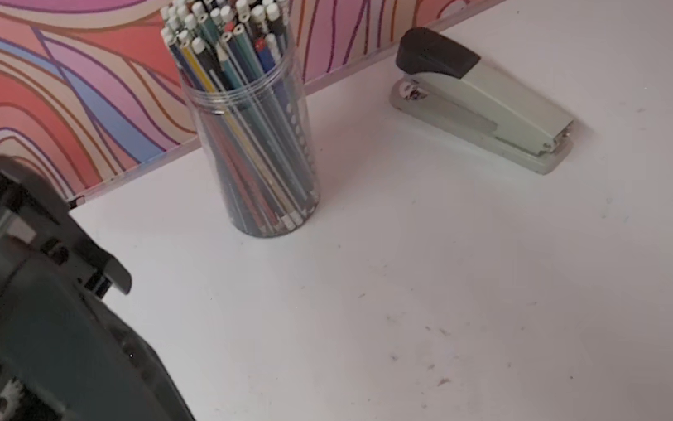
I need to know which is nearer the camera, the spot at pixel [459, 360] or the spot at pixel [36, 319]. Answer in a sentence. Answer: Of the spot at pixel [459, 360] and the spot at pixel [36, 319], the lower depth value goes to the spot at pixel [36, 319].
Is the spot at pixel [322, 410] set back farther from the camera than the spot at pixel [151, 181]? Yes or no? Answer: no
Depth of the spot at pixel [209, 249] from the viewer? Answer in a sentence. Answer: From where the picture was taken, the spot at pixel [209, 249] is about 49.0 centimetres away.
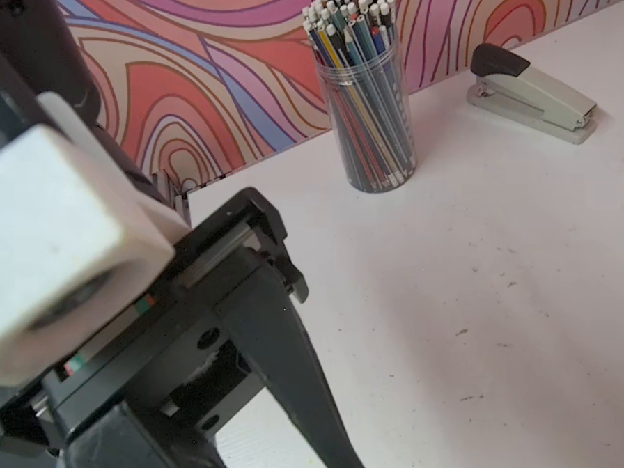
I need to know which is nearer the camera, the spot at pixel [102, 70] or the spot at pixel [18, 286]. Answer in a sentence. Answer: Of the spot at pixel [102, 70] and the spot at pixel [18, 286], the lower depth value goes to the spot at pixel [18, 286].
Is the spot at pixel [349, 450] set back farther from the camera than the spot at pixel [463, 340]? Yes or no? Answer: no
Depth of the spot at pixel [592, 48] from the viewer? Answer in a sentence. Answer: From where the picture was taken, the spot at pixel [592, 48] is about 57.7 centimetres away.
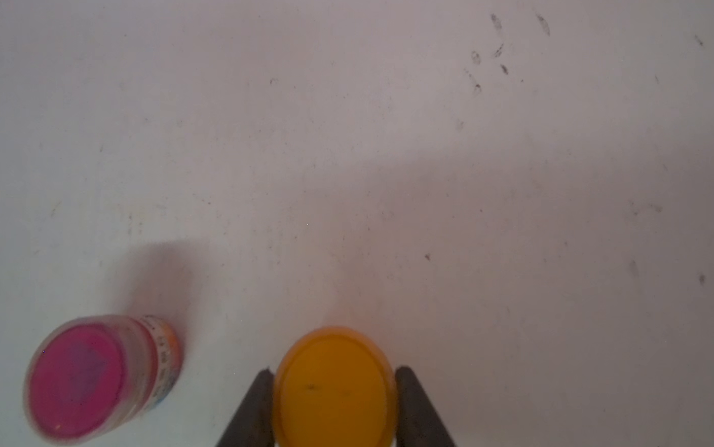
I need to know which is nearer the camera, the spot at pixel [186, 353] or the spot at pixel [695, 112]. Answer in a sentence. Answer: Of the spot at pixel [186, 353] and the spot at pixel [695, 112], the lower depth value goes to the spot at pixel [186, 353].
Depth of the spot at pixel [36, 205] from the viewer? Answer in a sentence. Answer: From where the picture was taken, the spot at pixel [36, 205] is about 14.4 centimetres away.
